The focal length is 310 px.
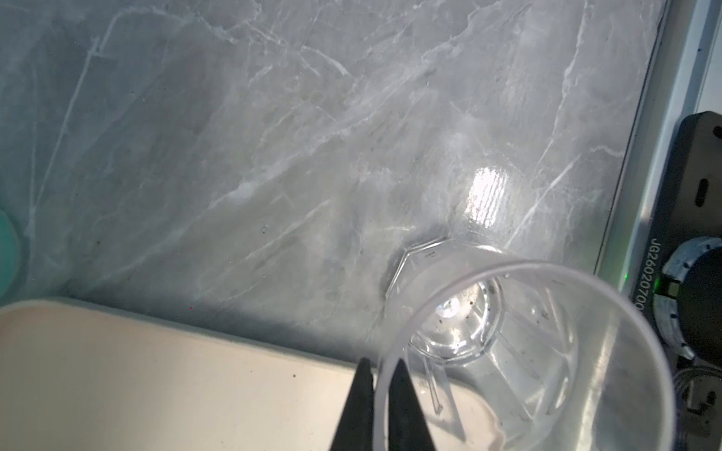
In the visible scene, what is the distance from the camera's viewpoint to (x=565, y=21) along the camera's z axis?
165 millimetres

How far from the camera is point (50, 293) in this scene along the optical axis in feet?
0.561

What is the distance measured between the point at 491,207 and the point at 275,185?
0.396 ft

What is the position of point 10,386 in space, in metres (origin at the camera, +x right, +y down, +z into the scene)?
(-0.170, 0.073, 0.171)

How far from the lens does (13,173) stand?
166 millimetres

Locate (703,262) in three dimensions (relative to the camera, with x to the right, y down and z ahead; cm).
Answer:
(18.1, 1.8, 15.4)

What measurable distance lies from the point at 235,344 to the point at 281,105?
0.381 feet

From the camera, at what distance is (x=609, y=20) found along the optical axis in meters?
0.166

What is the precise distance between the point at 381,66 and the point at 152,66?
0.119 m

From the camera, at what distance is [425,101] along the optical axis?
0.549ft

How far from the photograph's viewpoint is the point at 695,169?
0.164 metres

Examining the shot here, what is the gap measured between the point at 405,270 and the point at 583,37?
0.540 ft

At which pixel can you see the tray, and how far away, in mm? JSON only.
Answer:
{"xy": [141, 384], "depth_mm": 173}

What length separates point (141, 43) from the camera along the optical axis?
162 millimetres

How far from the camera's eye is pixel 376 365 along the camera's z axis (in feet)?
0.586

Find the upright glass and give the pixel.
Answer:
(525, 349)
